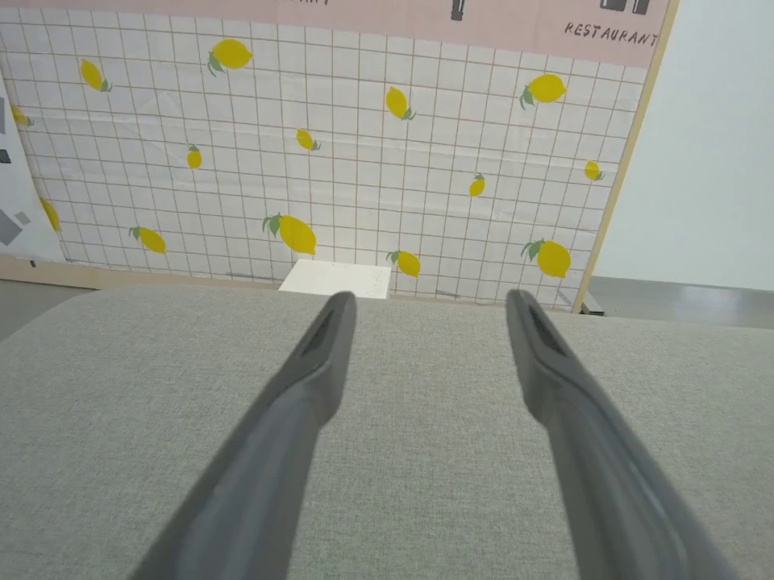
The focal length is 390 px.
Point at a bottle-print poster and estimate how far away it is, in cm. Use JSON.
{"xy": [268, 134], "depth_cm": 77.8}
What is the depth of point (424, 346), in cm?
33.7
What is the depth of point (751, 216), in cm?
102.1
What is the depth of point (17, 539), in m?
0.18
